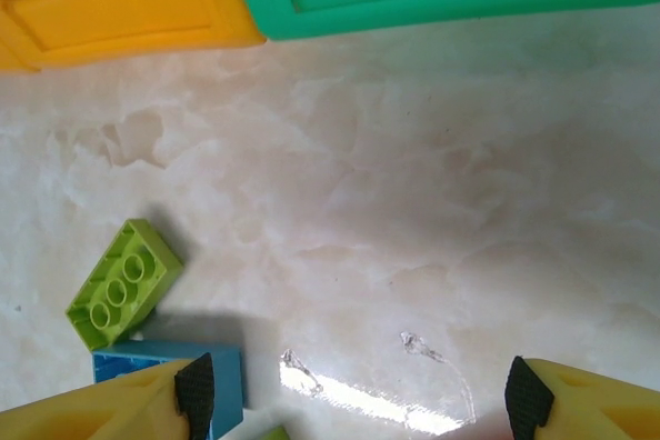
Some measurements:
- If you slide a card upward over the picture from the bottom, which of the loose blue brick at column 222, row 385 or the loose lime green brick at column 122, row 285 disappears later?
- The loose lime green brick
- If the loose lime green brick at column 122, row 285's image x-coordinate (increasing rightward) were mistakenly reported using the loose blue brick at column 222, row 385's, would the value be too large or too small?
- Too large
- Splitting the image with a vertical line between the loose blue brick at column 222, row 385 and the loose lime green brick at column 122, row 285, is the loose lime green brick at column 122, row 285 in the right or left part?
- Left
